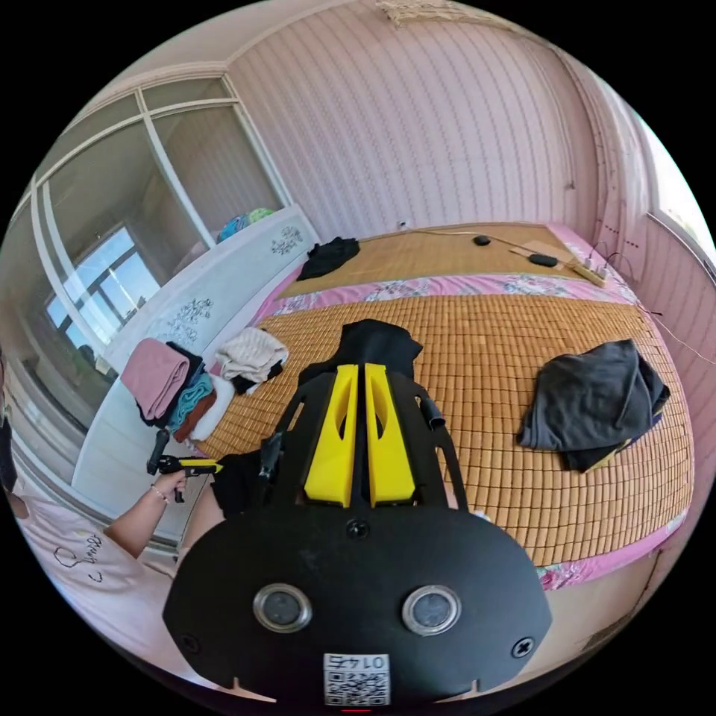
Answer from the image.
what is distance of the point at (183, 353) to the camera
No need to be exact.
Roughly 0.6 m.

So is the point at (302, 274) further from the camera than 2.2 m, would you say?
no

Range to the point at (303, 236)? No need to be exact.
Looks like 1.6 m.

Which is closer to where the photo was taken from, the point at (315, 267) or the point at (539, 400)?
The point at (539, 400), I think.

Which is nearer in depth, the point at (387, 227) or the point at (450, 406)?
The nearer one is the point at (450, 406).

